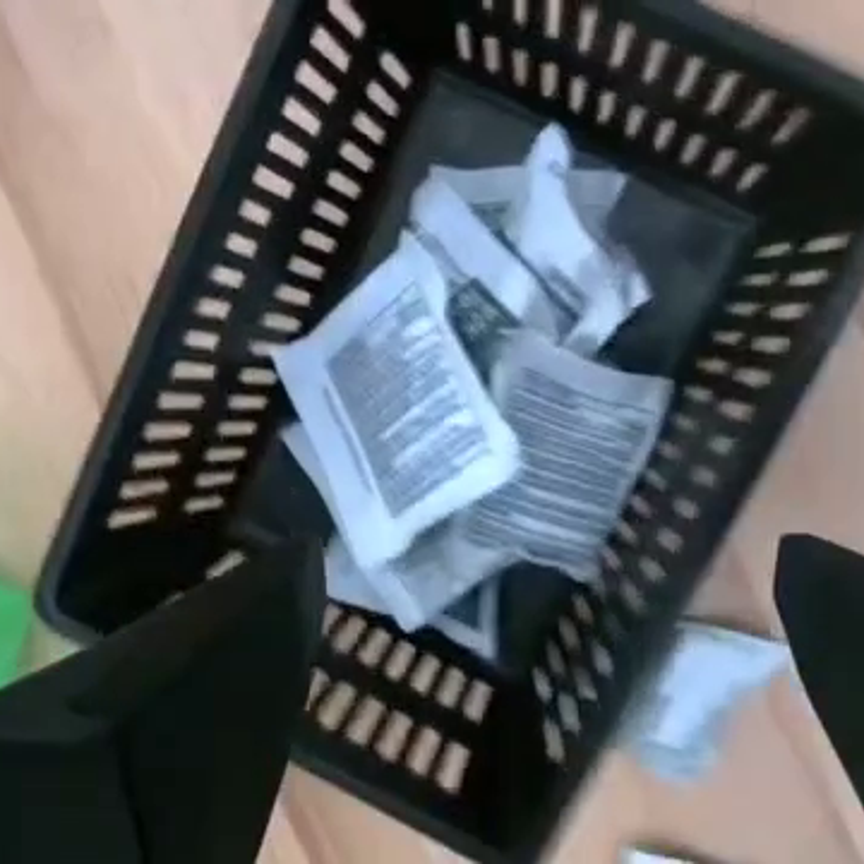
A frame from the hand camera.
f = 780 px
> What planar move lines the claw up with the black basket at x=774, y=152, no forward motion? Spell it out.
Forty-five millimetres to the right; fifty-six millimetres up.
